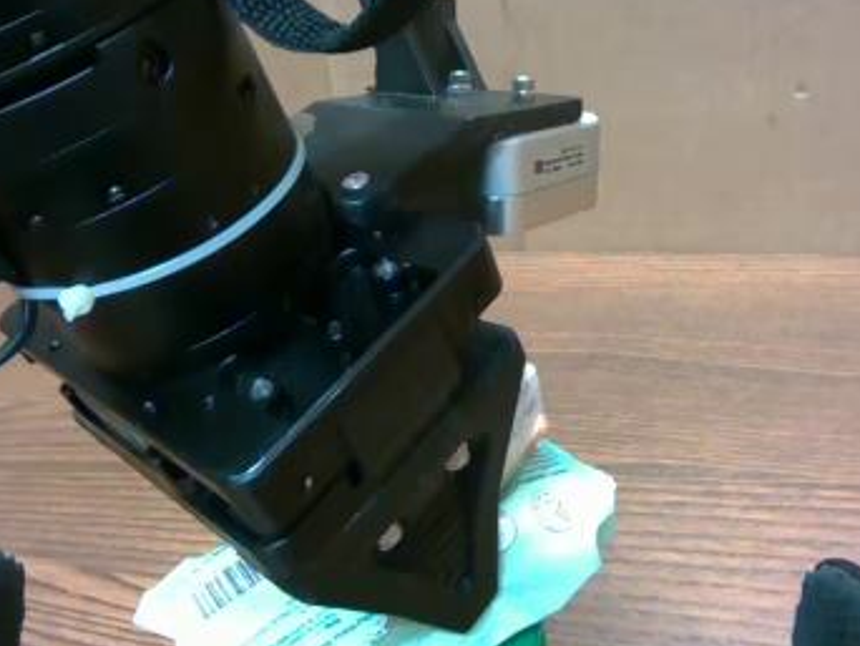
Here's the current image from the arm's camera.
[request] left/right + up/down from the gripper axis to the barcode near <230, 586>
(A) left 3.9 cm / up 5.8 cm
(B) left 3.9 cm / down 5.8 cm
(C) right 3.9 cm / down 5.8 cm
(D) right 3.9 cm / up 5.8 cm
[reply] B
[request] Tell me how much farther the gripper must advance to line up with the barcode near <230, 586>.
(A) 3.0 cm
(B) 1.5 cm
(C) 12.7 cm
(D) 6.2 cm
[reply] D
